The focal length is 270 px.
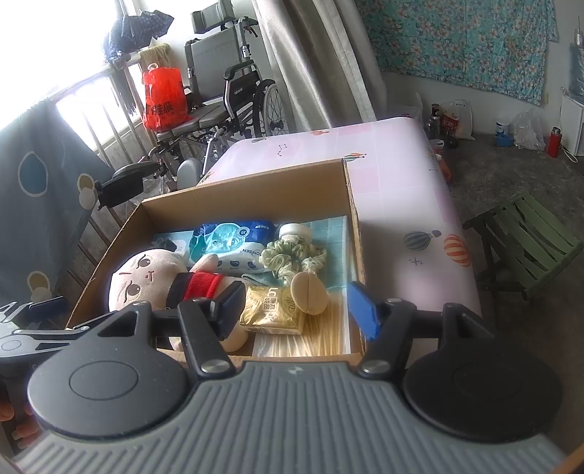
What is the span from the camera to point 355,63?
3.558ft

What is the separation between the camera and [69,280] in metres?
1.190

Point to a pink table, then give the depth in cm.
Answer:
(401, 182), 51.5 cm

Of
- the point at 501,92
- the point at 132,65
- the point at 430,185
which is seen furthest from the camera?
the point at 132,65

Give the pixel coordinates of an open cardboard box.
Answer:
[248, 197]

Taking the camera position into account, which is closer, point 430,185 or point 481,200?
point 430,185

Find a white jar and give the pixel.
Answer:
(294, 229)

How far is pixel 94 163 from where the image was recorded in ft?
4.218

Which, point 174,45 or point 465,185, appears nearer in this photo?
point 465,185

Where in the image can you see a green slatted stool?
[529, 240]

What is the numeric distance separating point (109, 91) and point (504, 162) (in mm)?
2635

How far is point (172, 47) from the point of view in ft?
5.654

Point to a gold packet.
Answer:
[274, 310]

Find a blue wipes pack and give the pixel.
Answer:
(233, 244)

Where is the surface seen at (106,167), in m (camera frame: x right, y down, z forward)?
(-1.167, -0.398, 1.376)

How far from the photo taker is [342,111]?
4.311 ft

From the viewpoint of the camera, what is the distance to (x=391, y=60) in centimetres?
117.3

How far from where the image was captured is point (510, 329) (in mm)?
639

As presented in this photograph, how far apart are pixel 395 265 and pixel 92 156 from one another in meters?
1.698

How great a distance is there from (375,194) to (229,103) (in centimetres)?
102.4

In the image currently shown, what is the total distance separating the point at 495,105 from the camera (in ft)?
3.764

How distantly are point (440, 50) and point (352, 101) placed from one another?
58.8 cm

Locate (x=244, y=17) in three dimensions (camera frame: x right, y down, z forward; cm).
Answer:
(-34.1, -147.0, 142.9)
